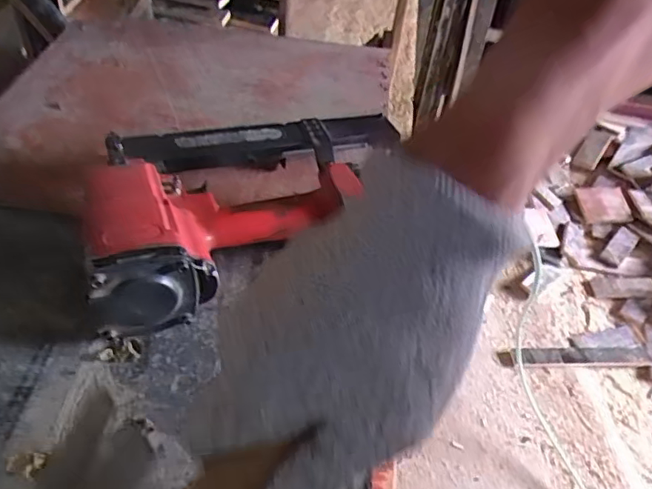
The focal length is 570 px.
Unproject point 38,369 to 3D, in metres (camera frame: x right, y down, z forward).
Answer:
(-0.211, 0.092, 0.419)

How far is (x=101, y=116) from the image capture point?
0.640 meters

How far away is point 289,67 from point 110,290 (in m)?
0.470

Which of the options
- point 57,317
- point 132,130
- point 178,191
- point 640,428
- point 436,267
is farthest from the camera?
point 640,428

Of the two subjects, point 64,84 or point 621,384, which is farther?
point 621,384

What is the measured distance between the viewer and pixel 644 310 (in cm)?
174.0

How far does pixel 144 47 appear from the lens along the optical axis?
2.507ft

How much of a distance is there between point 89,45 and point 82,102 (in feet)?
0.443

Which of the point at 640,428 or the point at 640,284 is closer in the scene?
the point at 640,428

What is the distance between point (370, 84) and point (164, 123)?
28.3cm

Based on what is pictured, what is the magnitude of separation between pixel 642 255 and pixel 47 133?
1.862 meters

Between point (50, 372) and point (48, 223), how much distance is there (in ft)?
0.532

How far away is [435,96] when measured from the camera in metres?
2.098

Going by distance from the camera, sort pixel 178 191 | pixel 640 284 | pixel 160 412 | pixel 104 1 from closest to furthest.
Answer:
pixel 160 412 → pixel 178 191 → pixel 104 1 → pixel 640 284

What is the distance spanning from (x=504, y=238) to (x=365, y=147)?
452 millimetres

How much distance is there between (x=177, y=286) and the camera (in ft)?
1.385

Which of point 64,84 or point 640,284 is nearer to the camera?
point 64,84

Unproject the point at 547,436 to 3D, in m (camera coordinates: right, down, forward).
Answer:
(0.533, 0.460, 1.370)

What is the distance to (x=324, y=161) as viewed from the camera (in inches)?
21.87

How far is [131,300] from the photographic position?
0.409m

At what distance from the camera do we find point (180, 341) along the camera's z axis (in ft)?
1.474

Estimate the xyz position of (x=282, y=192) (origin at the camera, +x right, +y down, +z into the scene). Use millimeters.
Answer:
(-45, -55, 596)

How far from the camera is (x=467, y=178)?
7.57 inches
